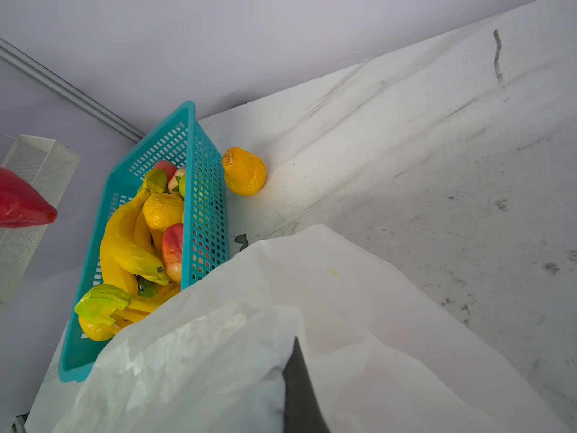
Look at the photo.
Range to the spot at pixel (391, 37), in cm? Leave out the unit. 34.7
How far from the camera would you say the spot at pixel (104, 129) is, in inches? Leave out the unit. 27.0
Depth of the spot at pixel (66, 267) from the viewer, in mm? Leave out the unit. 623
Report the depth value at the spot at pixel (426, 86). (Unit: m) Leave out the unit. 0.297
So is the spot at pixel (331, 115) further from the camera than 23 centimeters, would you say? Yes.
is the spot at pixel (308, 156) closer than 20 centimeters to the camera No.
